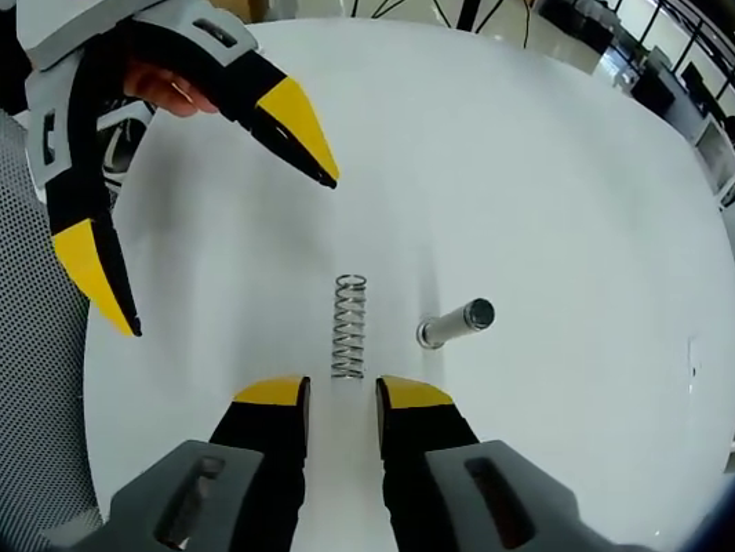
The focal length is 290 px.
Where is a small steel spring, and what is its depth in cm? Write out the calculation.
Location: (348, 326)
Edges: (346, 378), (350, 275)
Span in pixels = sqrt((350 - 346)^2 + (378 - 275)^2) = 103 px
True span: about 5.6 cm
Distance = focal length * true span / span in pixels = 290 * 5.6 / 103 = 15.8 cm
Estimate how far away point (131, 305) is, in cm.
9.1
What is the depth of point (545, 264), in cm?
16.7
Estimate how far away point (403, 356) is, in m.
0.144
